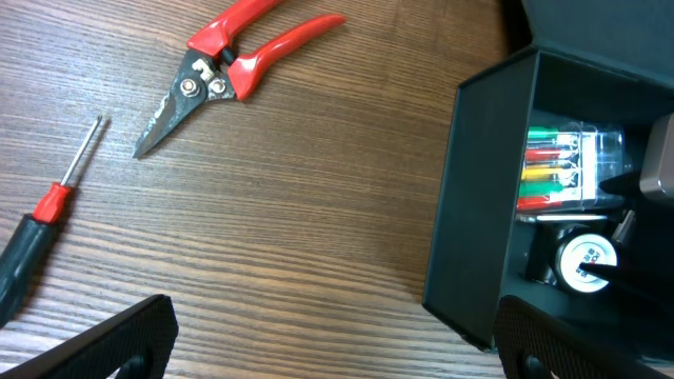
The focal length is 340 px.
Where's the screwdriver near [28, 245] relative to the claw, left or right? Tell me briefly.
Answer: The screwdriver near [28, 245]? left.
How far does the TCP still need to travel forward to reach the level of the pliers near [204, 84]? Answer in a sentence.
Answer: I'd say 0.163 m.
the move, not forward, that aims the claw at the pliers near [204, 84]? Answer in a sentence.
Answer: I'd say 0.087 m left and 0.036 m up.
What's the fingertip-to-target distance if the target is the box near [591, 74]? Tell me briefly.
Answer: Something like 0.229 m.
